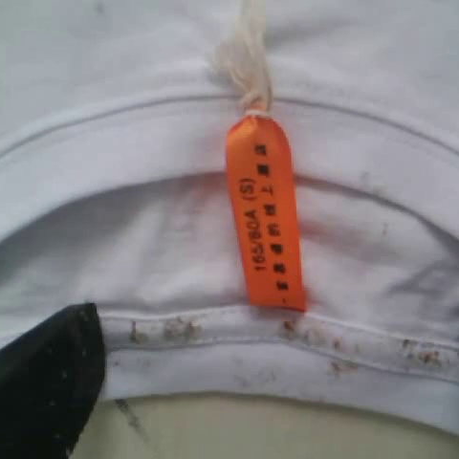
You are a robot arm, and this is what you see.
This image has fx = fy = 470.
### Need to know how long the orange neck tag is before moving on.
About 48 mm.

### Please tell me the depth of the orange neck tag as seen from the camera.
About 107 mm.

### How wide is the orange neck tag, for grasping purposes?
About 15 mm.

